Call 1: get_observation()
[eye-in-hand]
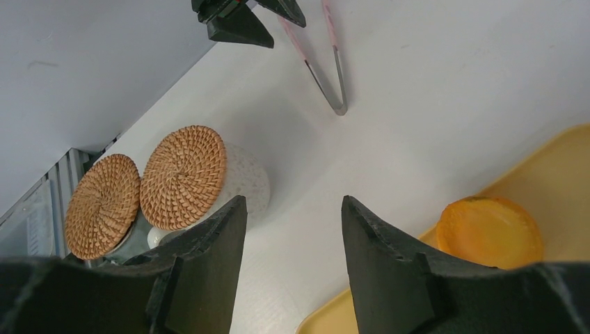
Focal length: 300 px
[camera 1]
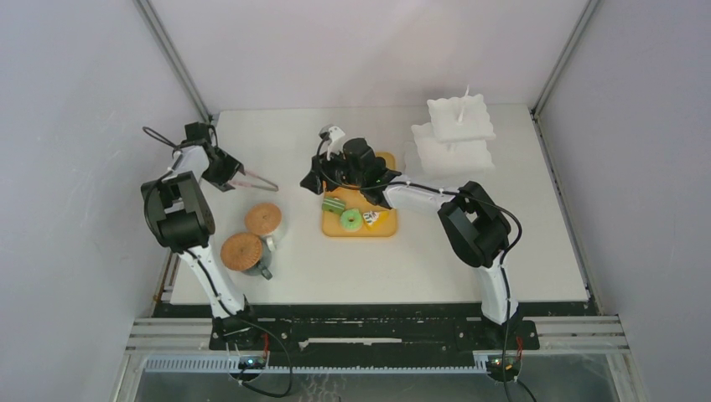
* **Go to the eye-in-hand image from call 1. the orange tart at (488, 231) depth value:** 20.8 centimeters
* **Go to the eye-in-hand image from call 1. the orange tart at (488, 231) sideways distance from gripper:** 13.5 centimeters to the right
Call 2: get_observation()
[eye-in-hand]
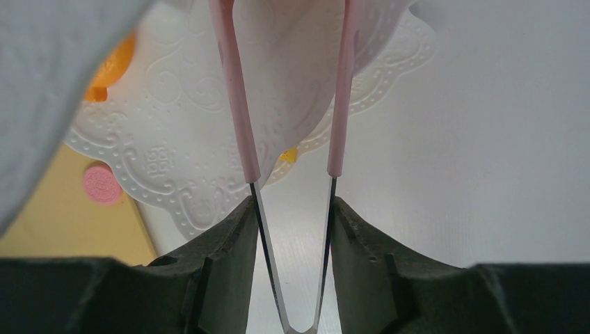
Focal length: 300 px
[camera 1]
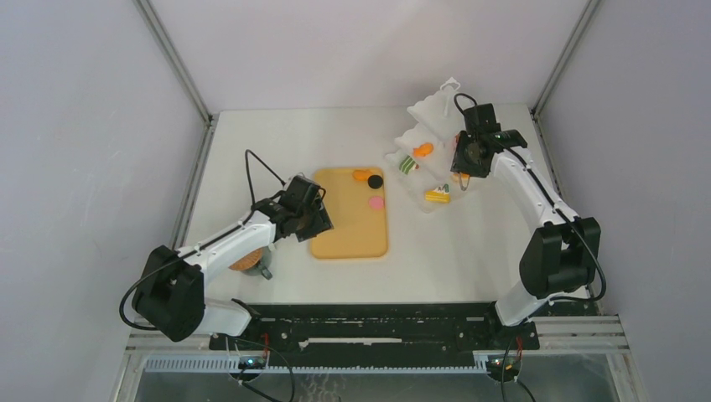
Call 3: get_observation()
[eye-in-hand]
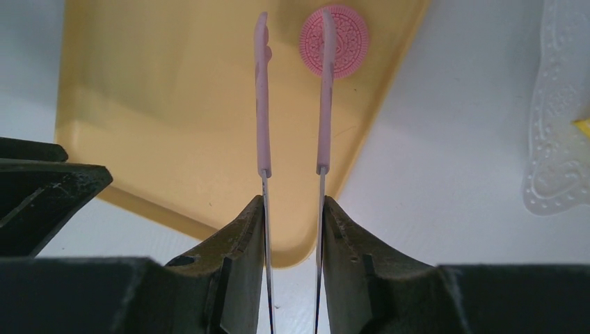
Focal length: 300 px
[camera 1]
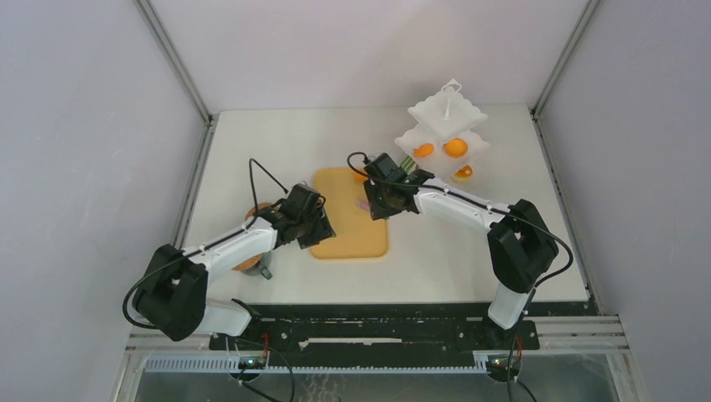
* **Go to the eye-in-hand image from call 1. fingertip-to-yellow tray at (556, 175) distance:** 20.7 centimeters
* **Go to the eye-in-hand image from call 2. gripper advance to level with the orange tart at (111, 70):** 5.4 centimeters
